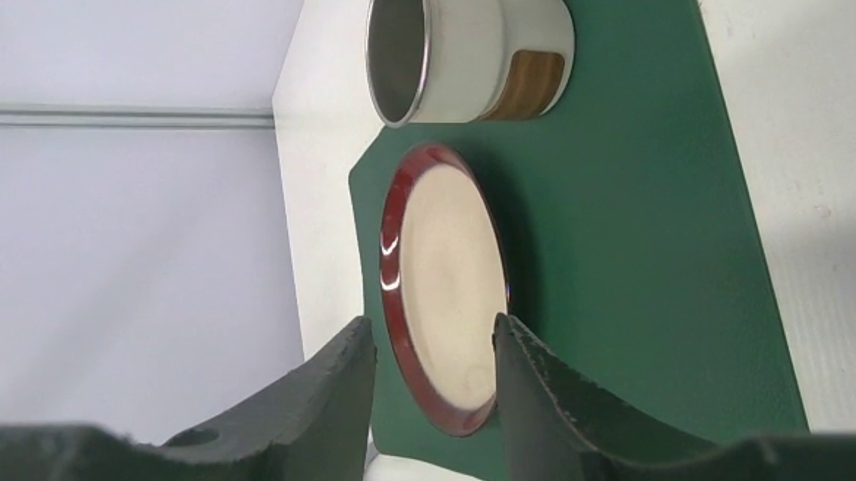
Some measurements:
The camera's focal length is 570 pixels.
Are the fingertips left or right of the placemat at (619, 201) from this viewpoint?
left

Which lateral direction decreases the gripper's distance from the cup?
right

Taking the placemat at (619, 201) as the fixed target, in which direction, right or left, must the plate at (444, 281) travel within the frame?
right

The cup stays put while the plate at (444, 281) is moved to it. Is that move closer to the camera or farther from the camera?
closer

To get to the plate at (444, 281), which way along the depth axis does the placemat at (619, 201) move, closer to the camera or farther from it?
farther

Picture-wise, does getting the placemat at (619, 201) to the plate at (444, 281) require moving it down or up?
down

